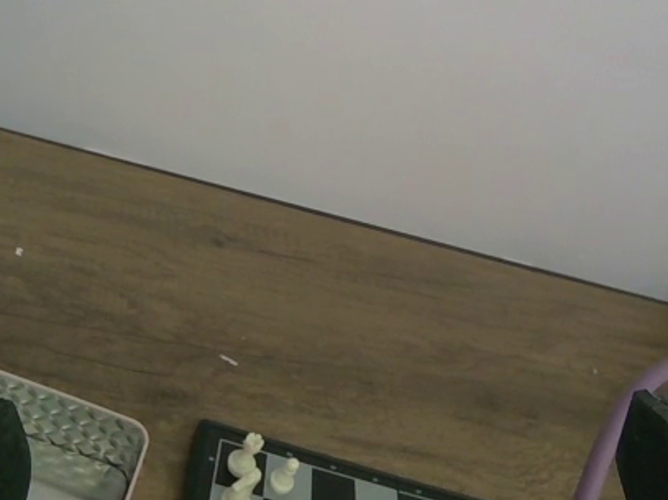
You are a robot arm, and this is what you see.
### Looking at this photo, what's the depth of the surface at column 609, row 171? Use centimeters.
Approx. 80.7 centimeters.

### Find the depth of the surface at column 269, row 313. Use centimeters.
Approx. 56.2 centimeters.

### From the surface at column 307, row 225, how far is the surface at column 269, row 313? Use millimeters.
Approx. 161 millimeters.

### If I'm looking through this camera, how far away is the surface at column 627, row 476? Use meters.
Approx. 0.097 meters.

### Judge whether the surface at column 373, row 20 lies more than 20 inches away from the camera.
Yes.

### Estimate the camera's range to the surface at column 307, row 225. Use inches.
Approx. 27.5 inches.

